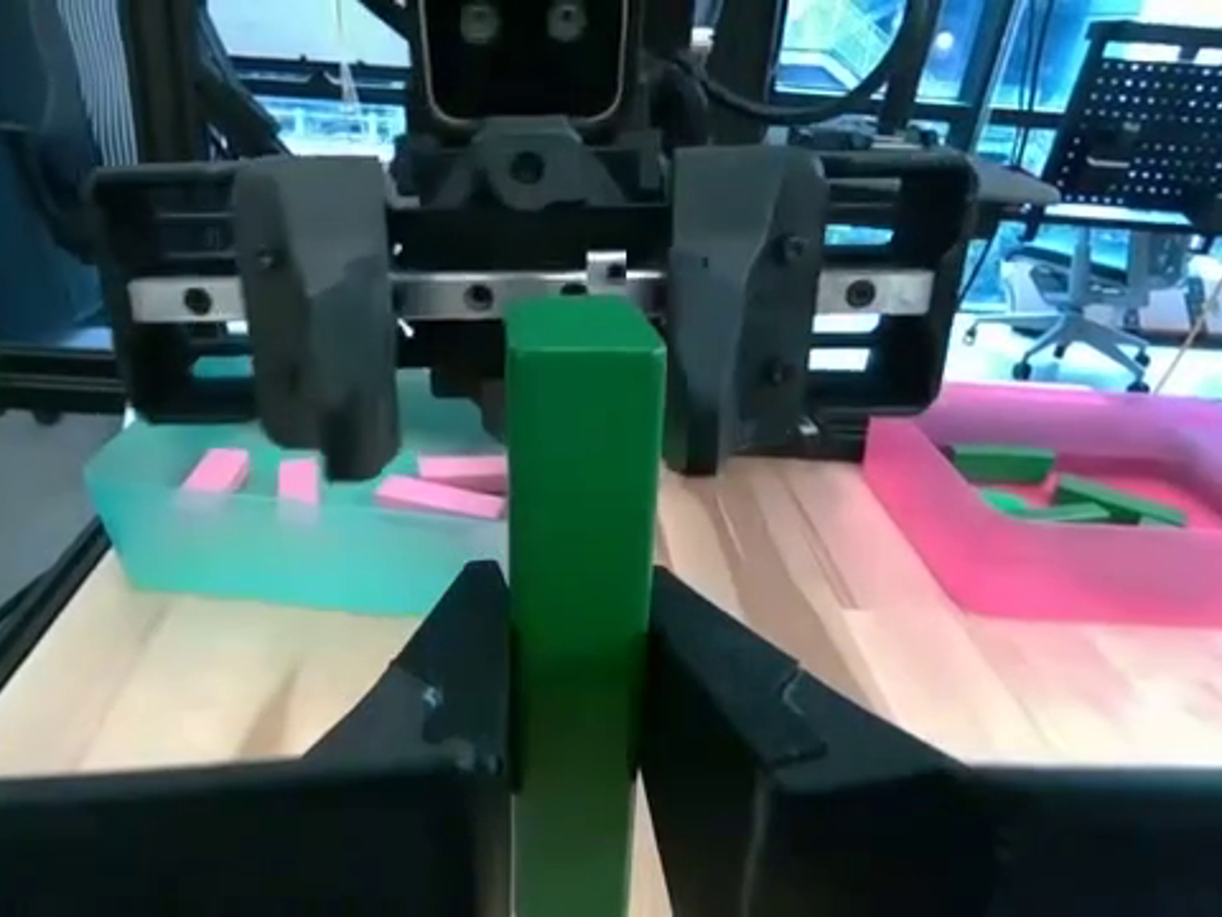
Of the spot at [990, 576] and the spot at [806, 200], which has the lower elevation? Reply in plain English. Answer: The one that's lower is the spot at [990, 576].
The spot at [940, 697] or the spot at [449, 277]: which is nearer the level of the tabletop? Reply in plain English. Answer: The one that's lower is the spot at [940, 697].
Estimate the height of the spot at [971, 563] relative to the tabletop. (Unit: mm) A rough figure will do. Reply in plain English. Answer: The spot at [971, 563] is 26 millimeters above the tabletop.
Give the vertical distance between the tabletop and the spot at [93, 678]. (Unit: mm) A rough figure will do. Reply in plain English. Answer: The spot at [93, 678] is 0 millimeters above the tabletop.
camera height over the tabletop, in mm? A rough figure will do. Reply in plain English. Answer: The camera is 289 millimeters above the tabletop.
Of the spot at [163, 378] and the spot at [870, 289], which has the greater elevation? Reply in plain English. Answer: The one that's higher is the spot at [870, 289].
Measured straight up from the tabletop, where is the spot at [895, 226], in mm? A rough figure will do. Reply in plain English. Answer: Relative to the tabletop, the height of the spot at [895, 226] is 246 millimeters.
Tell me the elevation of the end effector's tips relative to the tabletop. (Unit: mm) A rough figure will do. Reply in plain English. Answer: The fingertips are 218 millimeters off the tabletop.
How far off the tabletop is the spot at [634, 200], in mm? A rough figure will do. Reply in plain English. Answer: The spot at [634, 200] is 246 millimeters above the tabletop.
